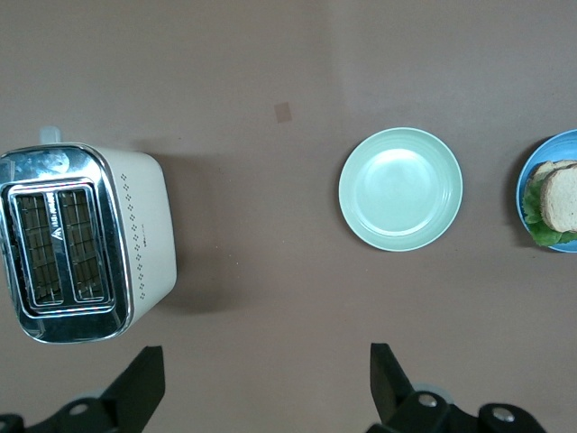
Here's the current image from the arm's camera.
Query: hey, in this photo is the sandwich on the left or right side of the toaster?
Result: Right
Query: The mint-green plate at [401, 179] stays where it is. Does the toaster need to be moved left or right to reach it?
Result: Right
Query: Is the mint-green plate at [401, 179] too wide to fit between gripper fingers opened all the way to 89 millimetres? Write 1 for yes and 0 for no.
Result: 1
